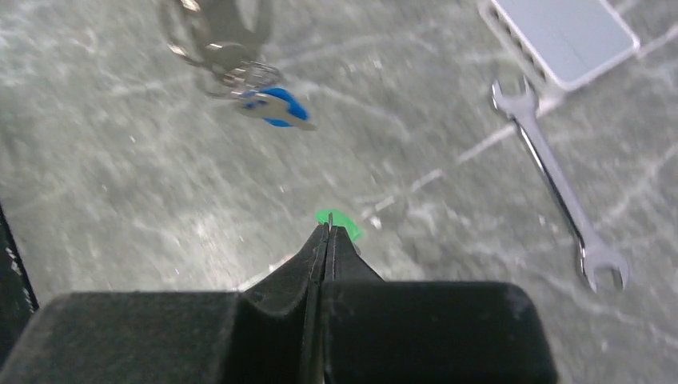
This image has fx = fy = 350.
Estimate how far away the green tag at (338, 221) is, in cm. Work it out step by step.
Real size ≈ 3.7 cm
Edges: (319, 211), (362, 235)
Size in the image = √((362 - 319)² + (235 - 211)²) = 49 px
Distance from the camera = focal length · real size / size in the image = 350 · 3.7 / 49 = 26.4 cm
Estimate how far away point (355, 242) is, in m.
0.258
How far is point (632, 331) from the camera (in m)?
0.238
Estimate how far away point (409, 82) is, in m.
0.278
